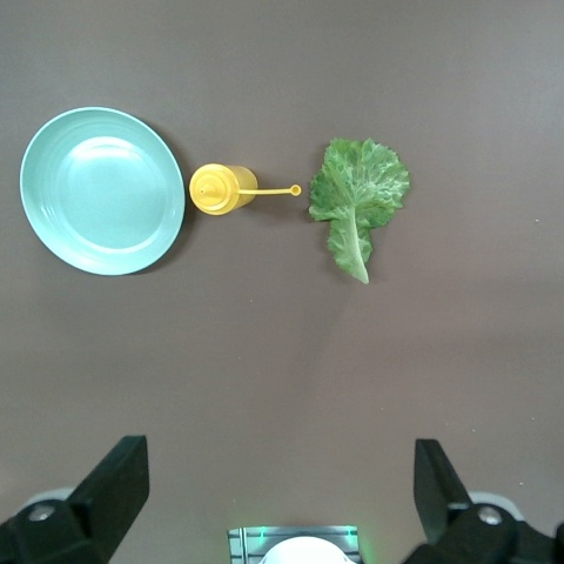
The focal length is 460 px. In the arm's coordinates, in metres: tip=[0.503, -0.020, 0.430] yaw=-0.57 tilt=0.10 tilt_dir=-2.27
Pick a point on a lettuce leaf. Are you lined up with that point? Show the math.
Lettuce leaf: pixel (358, 195)
Going straight down, the gripper lands at: (307, 259)
Error right in the picture ≈ 0.062 m
Error up in the picture ≈ 0.081 m
Picture right, in the arm's axes = (cos(yaw), sin(yaw)) = (cos(-0.57), sin(-0.57)) = (0.842, -0.540)
Picture up, in the arm's axes = (-sin(yaw), cos(yaw)) = (0.540, 0.842)
Move = error right · picture right + error up · picture up = 0.062 · (0.842, -0.540) + 0.081 · (0.540, 0.842) = (0.096, 0.035) m
Goal = tip + move = (0.503, -0.020) + (0.096, 0.035) = (0.599, 0.015) m
Distance to move = √(0.096² + 0.035²) = 0.102 m
Lined up (within 0.02 m)? 0.102 ≥ 0.02, so no
